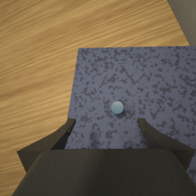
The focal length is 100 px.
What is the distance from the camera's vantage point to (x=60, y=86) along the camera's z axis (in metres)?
0.281

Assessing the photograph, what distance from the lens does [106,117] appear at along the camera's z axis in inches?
9.23

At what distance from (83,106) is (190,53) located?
0.880ft

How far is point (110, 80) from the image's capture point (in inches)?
9.69

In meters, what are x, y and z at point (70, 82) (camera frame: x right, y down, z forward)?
(-0.070, -0.040, 0.275)

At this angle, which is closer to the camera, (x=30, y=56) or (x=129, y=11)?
(x=129, y=11)

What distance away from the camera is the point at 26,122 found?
0.955 feet

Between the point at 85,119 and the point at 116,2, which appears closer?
the point at 85,119

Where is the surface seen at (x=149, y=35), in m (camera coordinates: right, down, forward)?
(0.123, -0.150, 0.238)

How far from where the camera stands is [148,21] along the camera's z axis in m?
0.244

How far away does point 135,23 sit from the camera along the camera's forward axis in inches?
9.94

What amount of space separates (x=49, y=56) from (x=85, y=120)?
0.692 feet

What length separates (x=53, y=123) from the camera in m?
0.269

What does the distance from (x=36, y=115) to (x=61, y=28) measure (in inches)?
10.06

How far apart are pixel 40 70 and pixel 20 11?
23.7cm

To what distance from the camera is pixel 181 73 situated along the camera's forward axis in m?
0.205

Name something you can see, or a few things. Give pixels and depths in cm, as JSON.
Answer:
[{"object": "cylinder", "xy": [117, 108], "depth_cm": 19.7}]

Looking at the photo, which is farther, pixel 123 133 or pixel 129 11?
pixel 129 11
